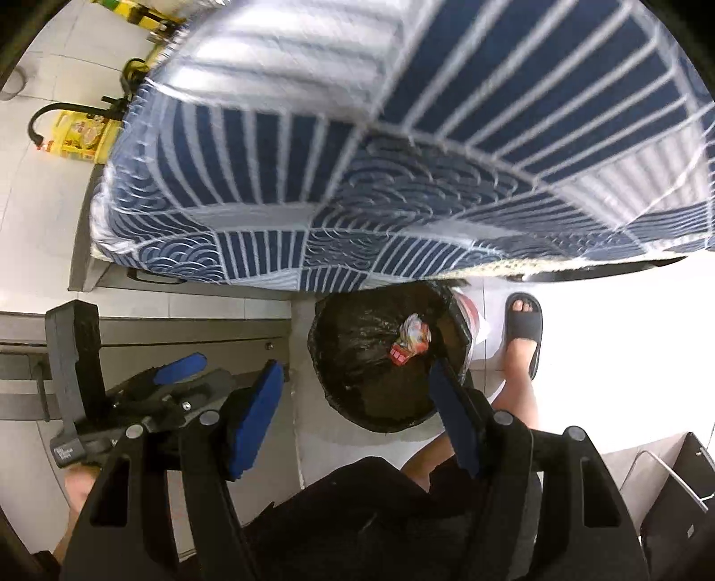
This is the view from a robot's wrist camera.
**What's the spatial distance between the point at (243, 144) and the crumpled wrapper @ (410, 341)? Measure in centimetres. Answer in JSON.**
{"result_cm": 42.9}

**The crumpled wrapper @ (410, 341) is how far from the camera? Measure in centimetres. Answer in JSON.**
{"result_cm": 46.0}

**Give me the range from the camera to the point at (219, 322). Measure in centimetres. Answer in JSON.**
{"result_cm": 85.2}

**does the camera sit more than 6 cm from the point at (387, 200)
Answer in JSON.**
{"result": true}

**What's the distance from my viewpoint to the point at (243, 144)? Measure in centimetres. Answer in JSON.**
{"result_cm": 7.2}

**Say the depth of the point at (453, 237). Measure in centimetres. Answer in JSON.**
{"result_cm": 22.5}

